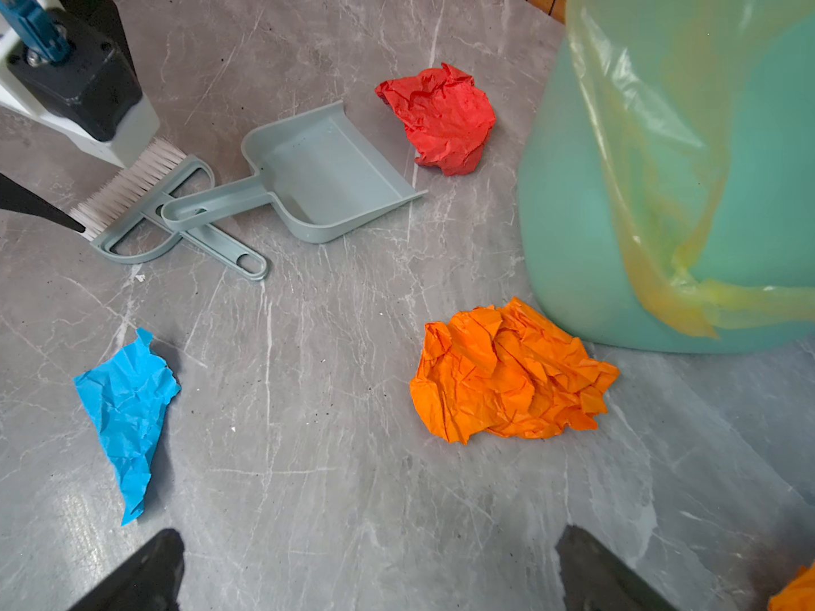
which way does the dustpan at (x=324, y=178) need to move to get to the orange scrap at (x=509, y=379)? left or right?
Right.
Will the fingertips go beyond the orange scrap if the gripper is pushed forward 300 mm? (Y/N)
Y.
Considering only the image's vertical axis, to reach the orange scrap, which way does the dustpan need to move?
Down.
